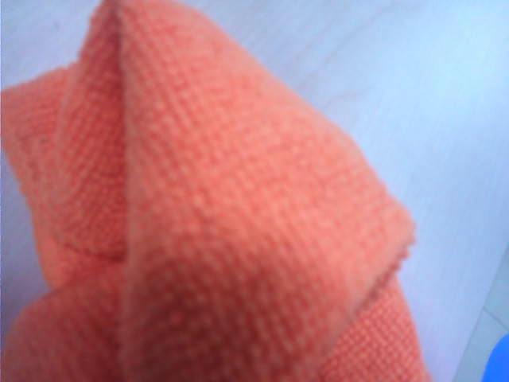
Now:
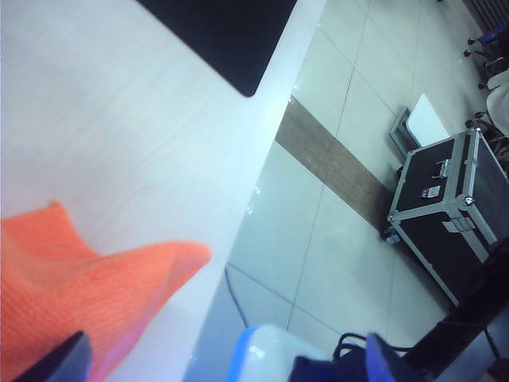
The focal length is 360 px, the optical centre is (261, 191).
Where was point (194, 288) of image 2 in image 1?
[468, 257]
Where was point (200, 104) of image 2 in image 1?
out of view
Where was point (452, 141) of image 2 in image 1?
out of view
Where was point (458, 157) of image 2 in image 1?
out of view
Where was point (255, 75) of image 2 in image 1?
out of view
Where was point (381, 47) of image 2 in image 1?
out of view
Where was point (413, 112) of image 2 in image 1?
out of view
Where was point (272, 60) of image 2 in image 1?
out of view
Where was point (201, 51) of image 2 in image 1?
out of view
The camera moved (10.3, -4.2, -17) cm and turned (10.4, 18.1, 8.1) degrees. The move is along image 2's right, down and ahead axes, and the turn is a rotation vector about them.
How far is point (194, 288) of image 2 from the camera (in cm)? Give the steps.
In image 1: (468, 257)
Lens distortion: small
Corrected for the turn = (468, 257) rotated by (-10.4, -18.1, -8.1) degrees = (352, 295)
Shift in x = 352 - 194 = 158 px
Pixels from centre = 352 - 261 = 91 px
Depth = (focal length · move right - pixels from centre · move ahead) / shift = (360 · 10.3 - 91 · (-17)) / 158 = (3708 - (-1547)) / 158 = 5255 / 158 = 33.3 cm
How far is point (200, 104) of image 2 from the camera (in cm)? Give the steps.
In image 1: out of view, so can't triangulate
Estimated depth ≈ 39.6 cm
